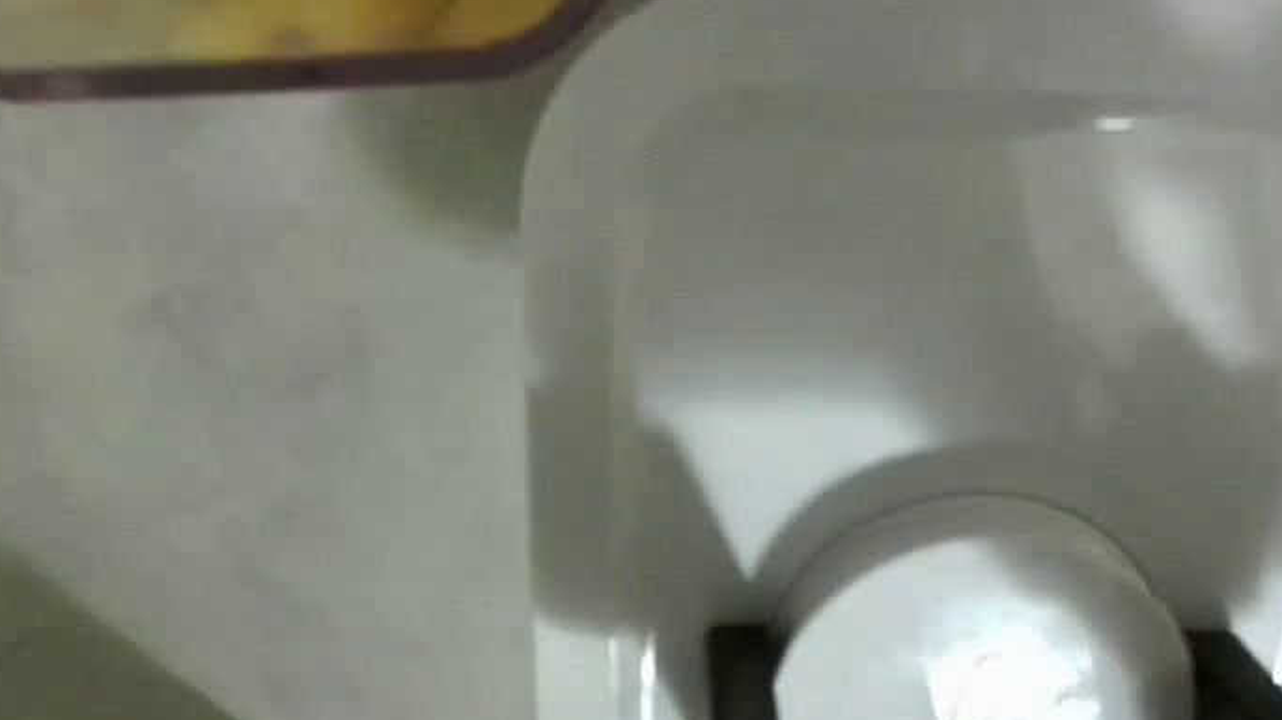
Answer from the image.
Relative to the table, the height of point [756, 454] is 0.206 m.
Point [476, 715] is 0.000 m above the table.
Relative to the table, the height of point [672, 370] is 0.205 m.
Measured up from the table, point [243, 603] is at 0.000 m.
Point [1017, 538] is 0.217 m above the table.
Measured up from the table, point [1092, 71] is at 0.206 m.
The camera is 0.347 m above the table.
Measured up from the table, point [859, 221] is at 0.205 m.
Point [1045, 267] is 0.206 m above the table.
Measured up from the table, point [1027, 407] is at 0.207 m.
